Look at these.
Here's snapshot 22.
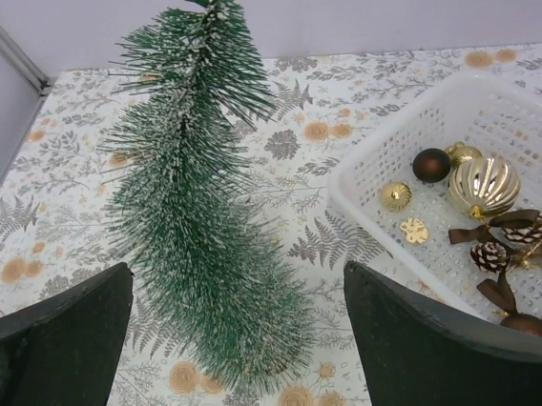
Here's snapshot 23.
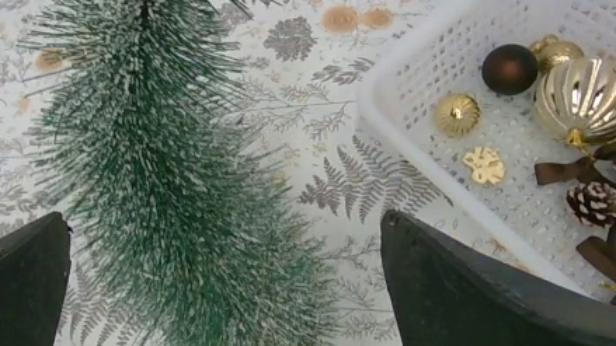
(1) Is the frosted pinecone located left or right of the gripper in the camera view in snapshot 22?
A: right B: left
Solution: A
